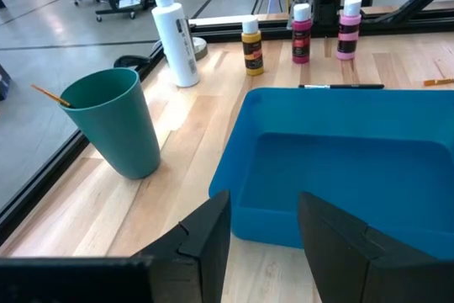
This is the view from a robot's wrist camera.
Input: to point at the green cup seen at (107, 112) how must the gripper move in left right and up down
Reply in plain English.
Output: Before approaching the green cup seen at (107, 112), the arm must first move 0.147 meters to the left and 0.000 meters up.
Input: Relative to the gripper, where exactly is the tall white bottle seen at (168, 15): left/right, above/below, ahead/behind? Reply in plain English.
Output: The hand-frame displacement from the fingertips to the tall white bottle seen at (168, 15) is 0.123 meters to the left, 0.114 meters up and 0.377 meters forward.
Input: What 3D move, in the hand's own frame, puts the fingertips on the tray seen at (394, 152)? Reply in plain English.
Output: The hand-frame displacement from the fingertips to the tray seen at (394, 152) is 0.178 meters to the right, 0.056 meters down and 0.215 meters forward.
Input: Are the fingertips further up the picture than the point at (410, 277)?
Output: Yes.
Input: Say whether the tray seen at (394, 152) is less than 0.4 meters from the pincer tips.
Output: yes
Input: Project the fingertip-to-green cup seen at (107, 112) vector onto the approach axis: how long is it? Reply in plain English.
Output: Projected onto the approach axis, the distance from the fingertips to the green cup seen at (107, 112) comes to 0.179 meters.
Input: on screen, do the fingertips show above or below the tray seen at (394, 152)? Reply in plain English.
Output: The fingertips appear below the tray seen at (394, 152) in the image.
